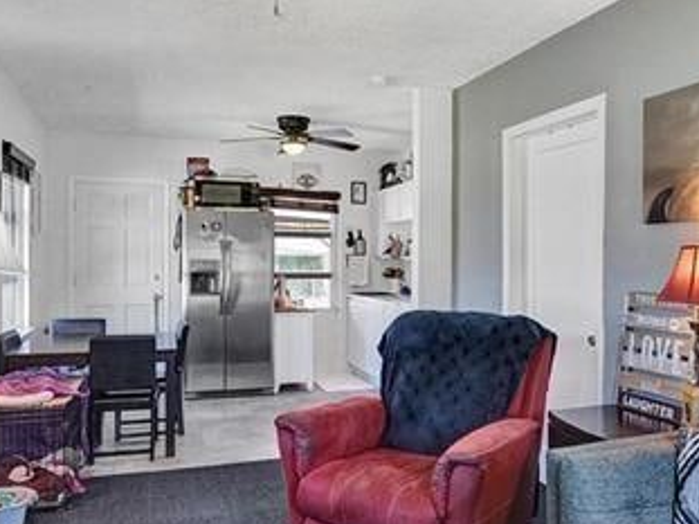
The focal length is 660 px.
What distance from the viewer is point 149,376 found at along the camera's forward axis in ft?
13.1

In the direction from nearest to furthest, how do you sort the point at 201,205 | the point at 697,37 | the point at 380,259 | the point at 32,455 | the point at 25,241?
the point at 697,37, the point at 32,455, the point at 25,241, the point at 201,205, the point at 380,259

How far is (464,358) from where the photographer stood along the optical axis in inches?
113

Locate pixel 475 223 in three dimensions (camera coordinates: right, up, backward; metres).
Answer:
(0.83, 0.26, -4.36)

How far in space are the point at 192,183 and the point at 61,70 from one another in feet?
6.55

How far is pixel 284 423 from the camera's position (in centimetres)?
263

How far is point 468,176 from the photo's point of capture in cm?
447

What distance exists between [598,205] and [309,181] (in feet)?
13.4

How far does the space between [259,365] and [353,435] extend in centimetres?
345

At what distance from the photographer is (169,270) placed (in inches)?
261

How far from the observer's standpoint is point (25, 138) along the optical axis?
198 inches

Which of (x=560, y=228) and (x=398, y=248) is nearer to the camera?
(x=560, y=228)

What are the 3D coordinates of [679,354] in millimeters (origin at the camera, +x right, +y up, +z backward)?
(1297, -358, -2586)

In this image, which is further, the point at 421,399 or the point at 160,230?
the point at 160,230

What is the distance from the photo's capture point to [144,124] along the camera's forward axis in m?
5.93

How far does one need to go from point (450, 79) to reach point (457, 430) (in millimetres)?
2523

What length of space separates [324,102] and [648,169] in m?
2.74

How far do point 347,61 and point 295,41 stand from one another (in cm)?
48

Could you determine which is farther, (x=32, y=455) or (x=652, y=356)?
(x=32, y=455)

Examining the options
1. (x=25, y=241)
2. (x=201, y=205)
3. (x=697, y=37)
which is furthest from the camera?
(x=201, y=205)

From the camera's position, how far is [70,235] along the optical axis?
20.6ft

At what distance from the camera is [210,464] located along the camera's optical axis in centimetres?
405

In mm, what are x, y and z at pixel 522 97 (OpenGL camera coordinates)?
(1015, 964, -3831)
